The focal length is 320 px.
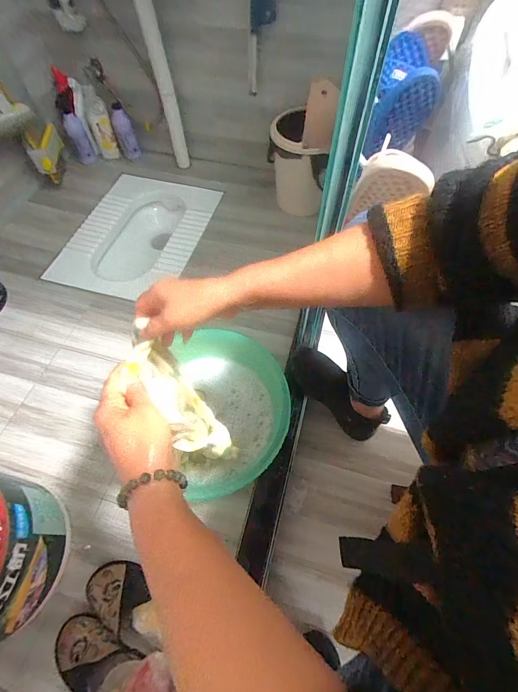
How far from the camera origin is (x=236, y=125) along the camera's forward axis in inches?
45.38

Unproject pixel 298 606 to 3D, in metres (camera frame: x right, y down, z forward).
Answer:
(0.071, 0.467, 0.578)

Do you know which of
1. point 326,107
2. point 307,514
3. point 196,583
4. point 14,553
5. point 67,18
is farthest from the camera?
point 67,18

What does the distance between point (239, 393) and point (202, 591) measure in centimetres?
53.6

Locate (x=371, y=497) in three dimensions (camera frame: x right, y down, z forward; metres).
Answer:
(0.238, 0.319, 0.679)

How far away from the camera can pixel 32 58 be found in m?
1.035

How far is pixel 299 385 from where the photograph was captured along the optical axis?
746 millimetres

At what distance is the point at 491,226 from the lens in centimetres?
24.0

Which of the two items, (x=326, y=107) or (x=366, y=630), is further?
(x=326, y=107)

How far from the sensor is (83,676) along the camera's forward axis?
53.0 centimetres

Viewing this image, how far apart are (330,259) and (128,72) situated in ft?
4.011

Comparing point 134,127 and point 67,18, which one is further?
point 134,127

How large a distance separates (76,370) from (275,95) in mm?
1031

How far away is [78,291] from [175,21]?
0.814 m

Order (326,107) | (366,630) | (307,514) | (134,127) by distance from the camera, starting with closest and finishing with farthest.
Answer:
(366,630) → (307,514) → (326,107) → (134,127)

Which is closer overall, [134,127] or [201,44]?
[201,44]

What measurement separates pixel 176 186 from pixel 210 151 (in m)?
0.194

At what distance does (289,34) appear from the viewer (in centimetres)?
90.1

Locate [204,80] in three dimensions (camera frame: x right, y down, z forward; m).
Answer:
(-0.178, -0.864, 1.050)

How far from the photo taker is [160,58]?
996 mm

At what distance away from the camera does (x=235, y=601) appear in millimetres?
201

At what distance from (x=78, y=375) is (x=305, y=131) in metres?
0.896

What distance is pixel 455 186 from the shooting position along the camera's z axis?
10.64 inches
